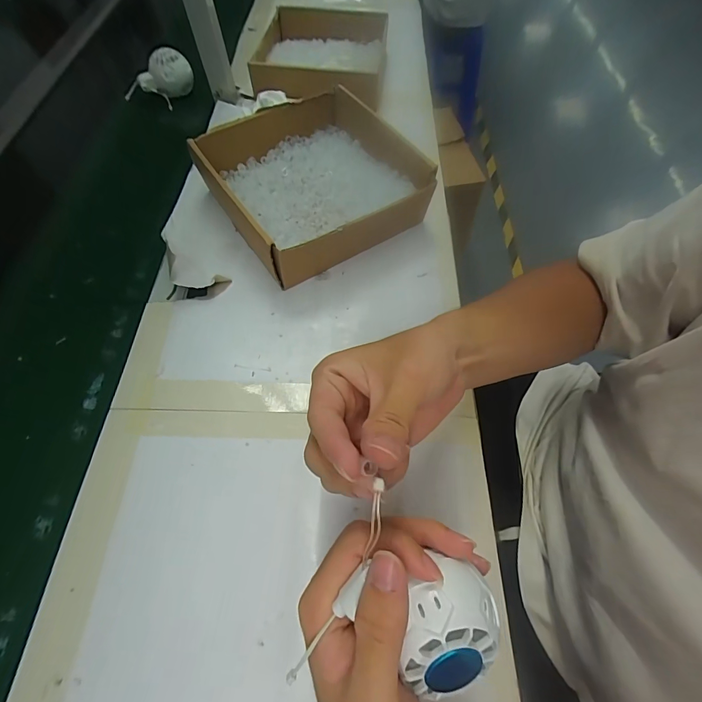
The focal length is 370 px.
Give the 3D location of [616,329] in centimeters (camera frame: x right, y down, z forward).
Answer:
(23.1, -1.9, 32.4)

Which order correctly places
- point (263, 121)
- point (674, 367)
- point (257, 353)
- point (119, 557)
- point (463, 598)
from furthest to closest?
1. point (263, 121)
2. point (257, 353)
3. point (119, 557)
4. point (674, 367)
5. point (463, 598)

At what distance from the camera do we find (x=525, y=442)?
470 millimetres

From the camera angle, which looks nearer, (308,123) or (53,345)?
(53,345)

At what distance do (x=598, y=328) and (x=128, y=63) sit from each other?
1.751 meters

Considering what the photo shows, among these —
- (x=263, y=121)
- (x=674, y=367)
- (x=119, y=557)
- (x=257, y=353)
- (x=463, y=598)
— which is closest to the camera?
(x=463, y=598)

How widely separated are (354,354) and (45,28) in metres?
1.513

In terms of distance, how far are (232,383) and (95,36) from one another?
1.485 m

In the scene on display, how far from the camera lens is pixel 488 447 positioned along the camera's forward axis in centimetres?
47.6

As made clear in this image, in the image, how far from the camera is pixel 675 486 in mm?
249

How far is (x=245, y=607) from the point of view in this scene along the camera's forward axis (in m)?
0.273

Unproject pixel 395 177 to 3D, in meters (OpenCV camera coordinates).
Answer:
(0.054, -0.210, 0.452)

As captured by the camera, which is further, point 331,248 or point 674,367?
point 331,248

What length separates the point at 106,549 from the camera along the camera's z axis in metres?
0.290

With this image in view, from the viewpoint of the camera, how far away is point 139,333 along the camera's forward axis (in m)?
0.381

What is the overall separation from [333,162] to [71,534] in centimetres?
47.1

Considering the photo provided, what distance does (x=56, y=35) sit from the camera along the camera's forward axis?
109.7cm

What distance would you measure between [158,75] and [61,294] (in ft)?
1.298

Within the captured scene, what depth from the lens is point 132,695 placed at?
250mm

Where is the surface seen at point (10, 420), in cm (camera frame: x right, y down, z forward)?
(-31.6, 6.4, 34.6)

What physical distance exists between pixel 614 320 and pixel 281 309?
1.022ft

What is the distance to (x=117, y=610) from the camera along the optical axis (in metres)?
0.269

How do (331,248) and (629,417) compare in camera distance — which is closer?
(629,417)
